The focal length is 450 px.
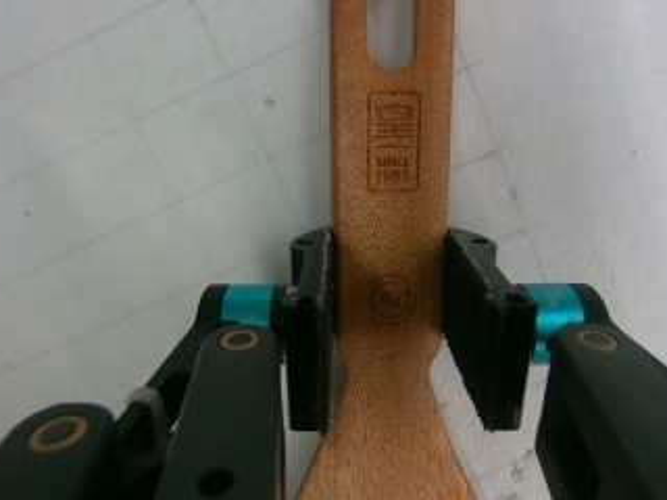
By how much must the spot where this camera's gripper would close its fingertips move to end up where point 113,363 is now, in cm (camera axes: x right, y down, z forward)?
(-6.5, 2.0, 0.0)

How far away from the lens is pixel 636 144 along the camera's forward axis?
9.7 centimetres

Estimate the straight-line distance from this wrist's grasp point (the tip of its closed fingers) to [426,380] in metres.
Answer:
0.029

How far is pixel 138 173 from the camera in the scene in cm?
10.1

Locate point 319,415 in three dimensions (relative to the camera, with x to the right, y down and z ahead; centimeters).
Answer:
(-0.2, 2.6, 7.0)

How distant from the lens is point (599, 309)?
72 millimetres

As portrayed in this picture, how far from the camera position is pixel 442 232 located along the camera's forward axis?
0.279 ft

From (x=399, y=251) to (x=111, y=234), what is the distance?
0.066m

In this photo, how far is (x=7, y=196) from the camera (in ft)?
0.336

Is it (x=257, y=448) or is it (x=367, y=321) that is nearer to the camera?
(x=257, y=448)

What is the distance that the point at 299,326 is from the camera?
6.6 cm

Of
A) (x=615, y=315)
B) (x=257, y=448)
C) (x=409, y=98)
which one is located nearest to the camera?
(x=257, y=448)

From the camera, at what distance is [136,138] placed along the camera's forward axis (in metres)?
0.099

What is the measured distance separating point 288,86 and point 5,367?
0.098m

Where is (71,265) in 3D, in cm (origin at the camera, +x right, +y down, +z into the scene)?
(-6.1, 0.4, 10.6)

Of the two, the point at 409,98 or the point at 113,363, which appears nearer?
the point at 409,98

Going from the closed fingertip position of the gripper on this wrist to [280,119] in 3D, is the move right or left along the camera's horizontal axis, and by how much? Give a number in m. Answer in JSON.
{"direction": "left", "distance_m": 0.022}

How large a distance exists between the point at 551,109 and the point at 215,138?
0.073 m

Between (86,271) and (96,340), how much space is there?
18mm

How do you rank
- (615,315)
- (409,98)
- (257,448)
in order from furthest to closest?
(615,315)
(409,98)
(257,448)

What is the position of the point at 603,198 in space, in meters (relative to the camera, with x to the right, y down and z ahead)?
(0.061, -0.011, 0.100)

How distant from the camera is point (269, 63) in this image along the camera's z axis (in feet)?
0.311

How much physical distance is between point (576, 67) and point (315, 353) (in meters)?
0.081

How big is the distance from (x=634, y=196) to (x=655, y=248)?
0.014 meters

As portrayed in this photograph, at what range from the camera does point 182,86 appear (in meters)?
0.096

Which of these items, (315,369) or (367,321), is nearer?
(315,369)

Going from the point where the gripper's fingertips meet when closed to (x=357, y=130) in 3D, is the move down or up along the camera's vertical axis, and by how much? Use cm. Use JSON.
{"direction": "up", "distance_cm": 3.0}
